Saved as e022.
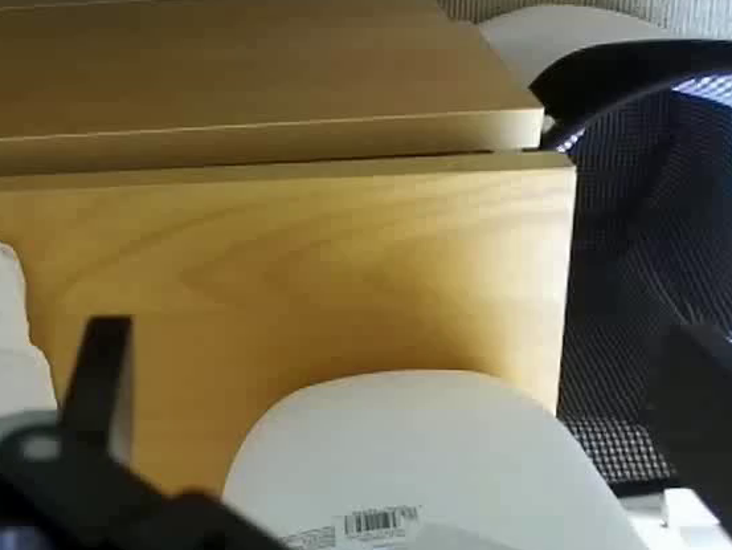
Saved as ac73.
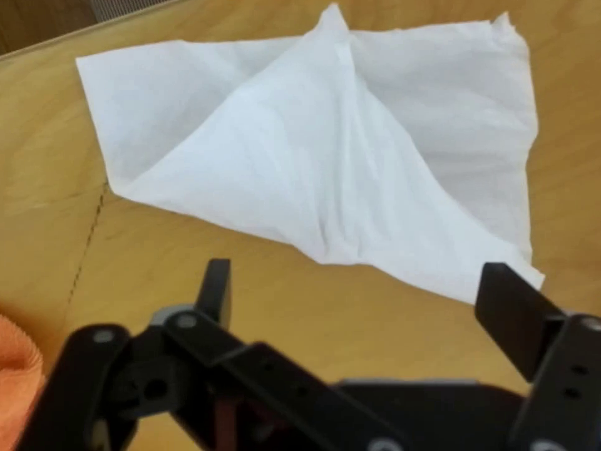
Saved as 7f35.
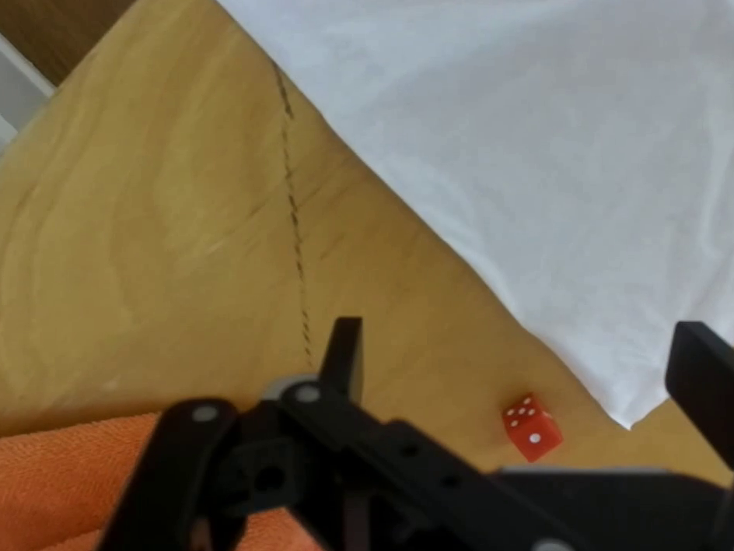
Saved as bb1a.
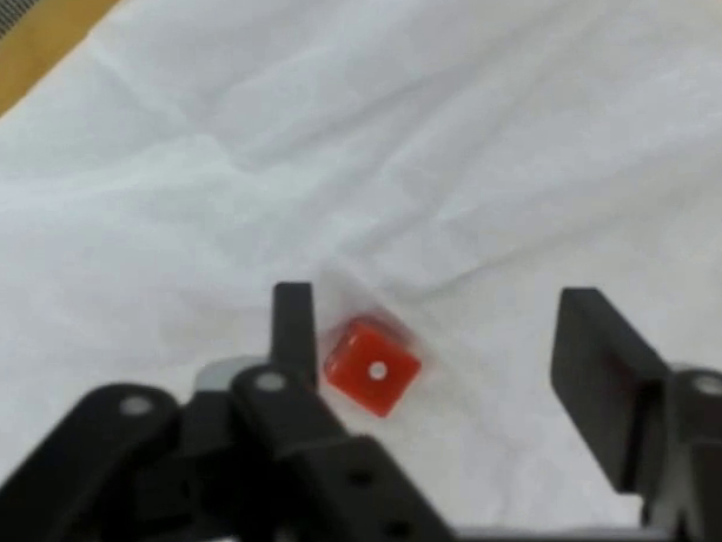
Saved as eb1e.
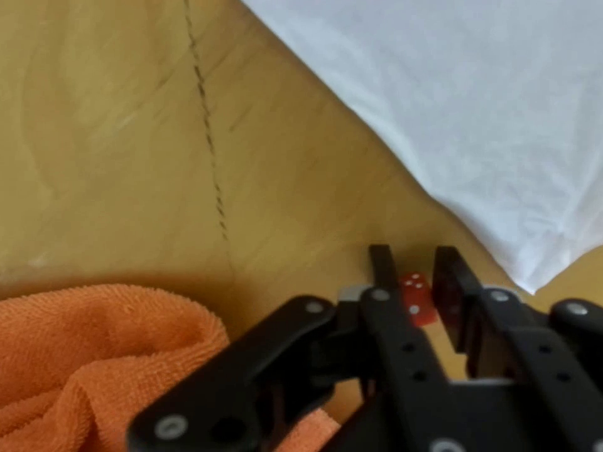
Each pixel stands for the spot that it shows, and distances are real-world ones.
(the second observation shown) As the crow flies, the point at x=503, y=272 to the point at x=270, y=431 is ninety-nine millimetres.
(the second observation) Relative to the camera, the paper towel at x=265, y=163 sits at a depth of two hundred twenty-two millimetres.
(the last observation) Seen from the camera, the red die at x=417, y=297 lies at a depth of one hundred sixty-seven millimetres.
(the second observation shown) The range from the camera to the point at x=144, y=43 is two hundred five millimetres.
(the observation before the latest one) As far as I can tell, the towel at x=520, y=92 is one hundred ninety-one millimetres from the camera.
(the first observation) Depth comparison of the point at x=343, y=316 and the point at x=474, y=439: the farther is the point at x=343, y=316.
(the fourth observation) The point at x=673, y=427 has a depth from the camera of one hundred twenty millimetres.
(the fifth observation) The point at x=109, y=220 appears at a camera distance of one hundred seventy-four millimetres.
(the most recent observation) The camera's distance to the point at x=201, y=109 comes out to one hundred fifty-eight millimetres.
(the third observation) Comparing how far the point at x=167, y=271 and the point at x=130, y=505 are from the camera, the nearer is the point at x=130, y=505.
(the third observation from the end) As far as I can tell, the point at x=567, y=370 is two hundred three millimetres from the camera.
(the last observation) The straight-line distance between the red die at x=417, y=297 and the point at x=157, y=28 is one hundred twenty-seven millimetres.
